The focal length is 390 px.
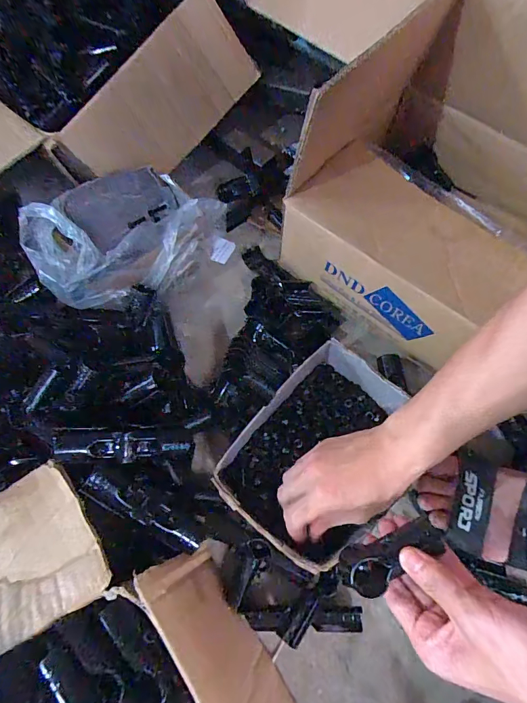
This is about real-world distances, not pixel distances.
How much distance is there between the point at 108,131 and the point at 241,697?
705 mm

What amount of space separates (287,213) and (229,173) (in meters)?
0.26

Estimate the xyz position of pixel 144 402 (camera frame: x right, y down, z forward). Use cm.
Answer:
(-14.1, 6.1, 45.9)

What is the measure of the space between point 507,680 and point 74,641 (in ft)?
1.01

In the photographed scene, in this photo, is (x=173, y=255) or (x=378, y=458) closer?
(x=378, y=458)

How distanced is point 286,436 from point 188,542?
154mm

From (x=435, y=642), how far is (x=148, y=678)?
0.22 metres

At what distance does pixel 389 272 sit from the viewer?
0.43 m

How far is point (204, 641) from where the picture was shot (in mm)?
345

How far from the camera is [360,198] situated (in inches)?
18.77

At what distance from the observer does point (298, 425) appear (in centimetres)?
46.4

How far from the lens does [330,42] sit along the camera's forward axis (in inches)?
28.70

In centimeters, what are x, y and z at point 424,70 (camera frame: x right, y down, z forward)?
(20.6, -36.1, 49.5)

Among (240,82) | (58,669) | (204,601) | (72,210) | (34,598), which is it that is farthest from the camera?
(240,82)

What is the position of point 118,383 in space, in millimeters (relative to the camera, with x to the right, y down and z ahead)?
(-170, 38, 453)

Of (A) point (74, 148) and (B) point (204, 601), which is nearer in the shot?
(B) point (204, 601)

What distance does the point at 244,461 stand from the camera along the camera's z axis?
1.445 feet

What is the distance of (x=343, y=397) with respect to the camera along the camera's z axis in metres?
0.48

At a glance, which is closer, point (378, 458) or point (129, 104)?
point (378, 458)

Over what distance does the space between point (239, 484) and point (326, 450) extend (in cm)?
11.6

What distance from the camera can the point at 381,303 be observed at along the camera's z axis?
1.531 ft

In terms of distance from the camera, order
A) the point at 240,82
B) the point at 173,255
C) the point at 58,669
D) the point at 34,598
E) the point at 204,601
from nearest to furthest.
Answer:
1. the point at 58,669
2. the point at 34,598
3. the point at 204,601
4. the point at 173,255
5. the point at 240,82

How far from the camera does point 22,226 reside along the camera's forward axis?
496mm
